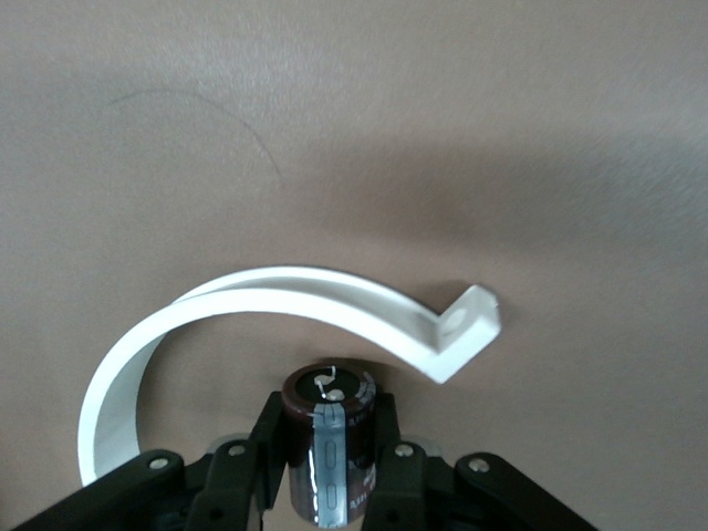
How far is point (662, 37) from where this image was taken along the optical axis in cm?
11.6

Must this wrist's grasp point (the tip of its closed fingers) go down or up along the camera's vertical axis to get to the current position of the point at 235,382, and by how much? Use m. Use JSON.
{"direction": "up", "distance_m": 0.018}

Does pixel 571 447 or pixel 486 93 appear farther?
pixel 571 447

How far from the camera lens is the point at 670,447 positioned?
15.0 cm

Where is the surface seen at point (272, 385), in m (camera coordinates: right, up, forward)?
(-0.033, -0.044, 0.165)

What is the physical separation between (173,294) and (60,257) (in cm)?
4.7

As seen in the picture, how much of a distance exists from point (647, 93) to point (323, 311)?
0.112 metres

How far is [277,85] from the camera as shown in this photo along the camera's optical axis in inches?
5.28

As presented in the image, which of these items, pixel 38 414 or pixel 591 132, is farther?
pixel 38 414

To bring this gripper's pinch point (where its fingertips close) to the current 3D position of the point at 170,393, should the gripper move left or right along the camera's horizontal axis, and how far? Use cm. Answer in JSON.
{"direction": "left", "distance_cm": 6.5}

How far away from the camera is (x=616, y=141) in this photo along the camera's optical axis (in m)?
0.125

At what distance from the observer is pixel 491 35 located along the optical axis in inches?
4.80

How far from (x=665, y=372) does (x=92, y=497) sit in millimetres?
171

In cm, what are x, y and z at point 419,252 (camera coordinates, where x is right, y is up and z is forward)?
(2.1, 0.6, 14.3)

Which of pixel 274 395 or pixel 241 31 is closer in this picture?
pixel 241 31

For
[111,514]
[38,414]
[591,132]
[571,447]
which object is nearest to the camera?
[111,514]

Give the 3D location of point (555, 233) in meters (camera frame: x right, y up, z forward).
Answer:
(0.063, 0.011, 0.135)

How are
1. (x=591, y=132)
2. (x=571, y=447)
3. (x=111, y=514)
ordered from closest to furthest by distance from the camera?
(x=111, y=514)
(x=591, y=132)
(x=571, y=447)

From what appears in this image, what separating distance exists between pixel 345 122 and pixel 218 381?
0.109 m

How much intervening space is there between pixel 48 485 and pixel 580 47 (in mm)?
274

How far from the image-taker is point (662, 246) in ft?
0.432

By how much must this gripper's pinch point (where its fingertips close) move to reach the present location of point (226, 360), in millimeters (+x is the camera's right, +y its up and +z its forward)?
(-40, 28, 1)

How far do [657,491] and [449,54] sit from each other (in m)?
0.169

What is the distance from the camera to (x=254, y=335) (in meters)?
0.160

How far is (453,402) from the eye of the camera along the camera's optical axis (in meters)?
0.157

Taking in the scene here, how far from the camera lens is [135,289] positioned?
162 millimetres

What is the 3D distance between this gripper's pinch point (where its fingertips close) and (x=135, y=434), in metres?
0.085
